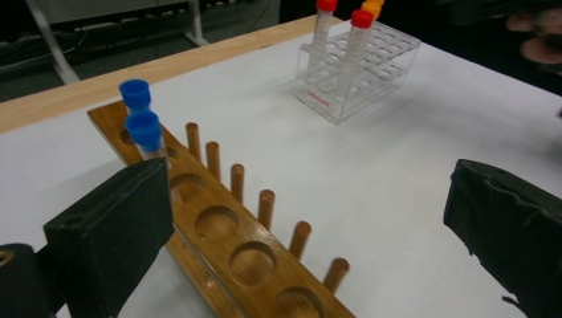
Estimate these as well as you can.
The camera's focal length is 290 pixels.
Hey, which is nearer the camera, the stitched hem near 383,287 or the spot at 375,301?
No stitched hem visible.

